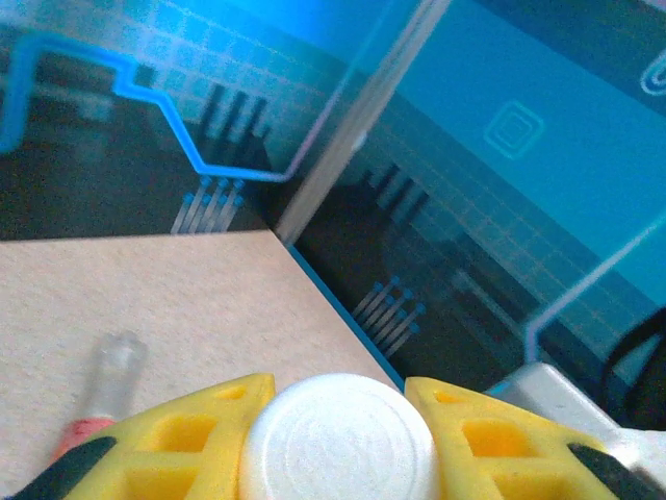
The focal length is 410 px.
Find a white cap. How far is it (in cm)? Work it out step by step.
Position in the image: (340, 436)
Edge pixels: (248, 436), (431, 436)
Span in pixels = 431 - 248 = 183 px
True span ≈ 3.0 cm
Distance = focal length * true span / span in pixels = 410 * 3.0 / 183 = 6.7 cm
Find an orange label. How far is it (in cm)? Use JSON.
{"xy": [84, 427], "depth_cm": 38.3}
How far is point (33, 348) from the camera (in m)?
0.466
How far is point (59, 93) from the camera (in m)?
0.465
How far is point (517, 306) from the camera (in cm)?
67.6
